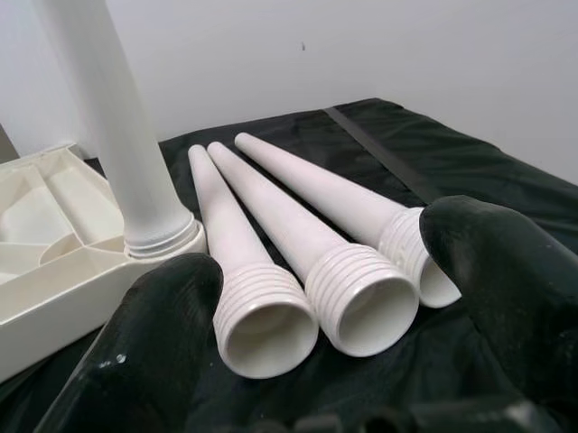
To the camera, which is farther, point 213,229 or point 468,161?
point 468,161

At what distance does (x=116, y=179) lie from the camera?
0.663 feet

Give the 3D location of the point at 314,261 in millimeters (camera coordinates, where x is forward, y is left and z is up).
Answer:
(188, -13, -25)

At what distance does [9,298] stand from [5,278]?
0.241ft

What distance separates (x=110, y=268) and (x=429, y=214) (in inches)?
8.24

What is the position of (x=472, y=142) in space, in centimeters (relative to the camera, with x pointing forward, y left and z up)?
(37.0, -18.5, 7.0)

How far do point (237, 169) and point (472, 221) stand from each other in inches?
11.32

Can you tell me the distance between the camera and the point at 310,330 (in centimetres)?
17.5

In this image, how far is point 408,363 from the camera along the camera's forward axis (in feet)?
0.542

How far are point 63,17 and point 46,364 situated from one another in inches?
7.16

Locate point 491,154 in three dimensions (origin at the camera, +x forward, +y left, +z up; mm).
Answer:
(338, -187, 53)

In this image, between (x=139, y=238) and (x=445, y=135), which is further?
(x=445, y=135)

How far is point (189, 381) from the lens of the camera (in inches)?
2.96

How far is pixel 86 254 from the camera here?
0.804 ft

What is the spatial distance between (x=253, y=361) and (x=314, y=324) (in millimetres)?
35

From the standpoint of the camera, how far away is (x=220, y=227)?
24.1 cm

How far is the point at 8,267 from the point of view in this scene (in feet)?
0.924

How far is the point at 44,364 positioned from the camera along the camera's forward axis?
205 millimetres

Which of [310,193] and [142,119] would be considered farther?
[310,193]

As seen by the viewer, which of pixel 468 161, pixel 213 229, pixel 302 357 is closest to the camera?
pixel 302 357

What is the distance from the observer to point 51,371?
20.1 cm

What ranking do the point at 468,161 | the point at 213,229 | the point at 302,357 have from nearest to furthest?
the point at 302,357 < the point at 213,229 < the point at 468,161

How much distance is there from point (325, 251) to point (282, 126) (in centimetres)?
38.0
